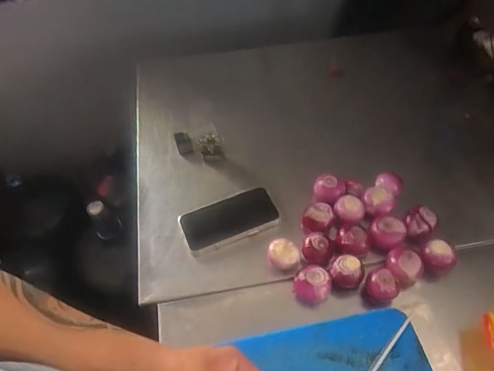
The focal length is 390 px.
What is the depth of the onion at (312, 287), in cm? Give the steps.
Opposite edges: (312, 264), (312, 305)
Actual size across the view ~ 6.0 cm
Apparent size = 305 - 264 = 41 px
Distance from the camera = focal length * actual size / apparent size = 390 * 6.0 / 41 = 57.1 cm
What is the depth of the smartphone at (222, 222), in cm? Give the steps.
Opposite edges: (183, 237), (273, 203)
Actual size across the view ~ 16.4 cm
Apparent size = sqrt((273 - 183)**2 + (237 - 203)**2) = 96 px
Distance from the camera = focal length * actual size / apparent size = 390 * 16.4 / 96 = 66.6 cm
